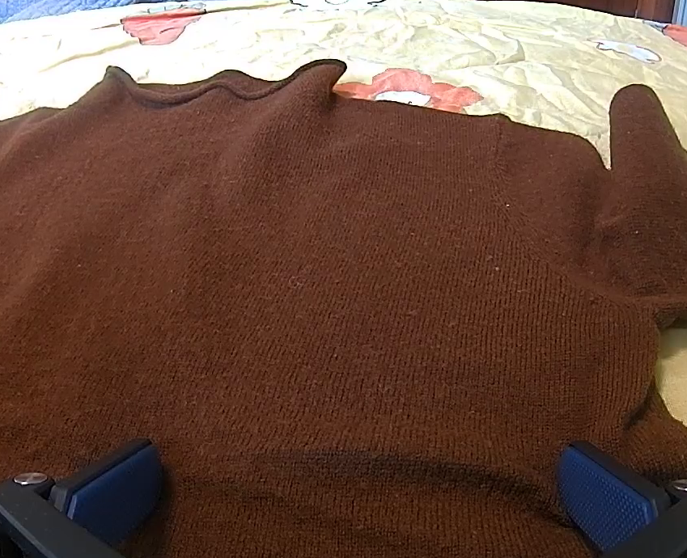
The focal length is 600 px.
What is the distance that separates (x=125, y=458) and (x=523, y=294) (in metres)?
0.132

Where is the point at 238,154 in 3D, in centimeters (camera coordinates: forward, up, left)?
(26.9, 5.7, 4.8)

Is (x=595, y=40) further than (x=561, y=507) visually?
Yes

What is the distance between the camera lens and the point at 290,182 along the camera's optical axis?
24.9 centimetres

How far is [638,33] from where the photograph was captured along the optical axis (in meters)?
0.550

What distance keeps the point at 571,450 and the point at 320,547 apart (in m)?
0.062

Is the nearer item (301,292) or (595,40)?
(301,292)

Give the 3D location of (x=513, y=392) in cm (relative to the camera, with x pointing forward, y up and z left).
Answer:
(15.7, -3.1, -4.6)

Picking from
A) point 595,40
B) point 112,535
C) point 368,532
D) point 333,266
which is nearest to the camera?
point 112,535

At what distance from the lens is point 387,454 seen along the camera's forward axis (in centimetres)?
14.2

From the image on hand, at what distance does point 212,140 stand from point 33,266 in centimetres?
11.8

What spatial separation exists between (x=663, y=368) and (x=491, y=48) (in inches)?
13.94

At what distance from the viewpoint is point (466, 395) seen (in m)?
0.157

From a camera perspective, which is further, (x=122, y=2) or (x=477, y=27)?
(x=122, y=2)

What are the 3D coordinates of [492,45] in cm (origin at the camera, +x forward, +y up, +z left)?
(46.1, 19.4, -12.1)

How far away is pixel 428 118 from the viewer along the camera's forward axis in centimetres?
30.8

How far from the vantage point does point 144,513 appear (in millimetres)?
122

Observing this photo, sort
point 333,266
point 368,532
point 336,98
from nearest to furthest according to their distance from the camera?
1. point 368,532
2. point 333,266
3. point 336,98

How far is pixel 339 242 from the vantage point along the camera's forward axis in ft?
0.706

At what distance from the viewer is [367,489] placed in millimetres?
135

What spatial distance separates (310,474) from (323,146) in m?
0.174

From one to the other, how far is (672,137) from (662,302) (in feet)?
0.279

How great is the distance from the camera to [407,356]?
170 mm
